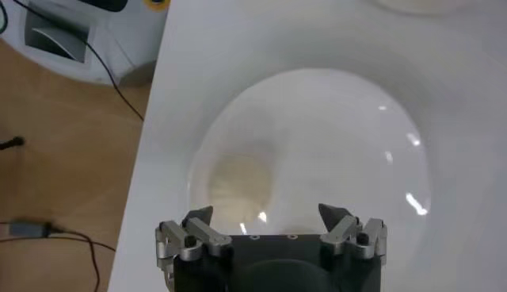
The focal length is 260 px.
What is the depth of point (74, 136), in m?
1.01
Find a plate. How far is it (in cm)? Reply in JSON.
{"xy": [333, 135], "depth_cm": 33.4}
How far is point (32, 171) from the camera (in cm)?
100.7
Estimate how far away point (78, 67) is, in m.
0.80
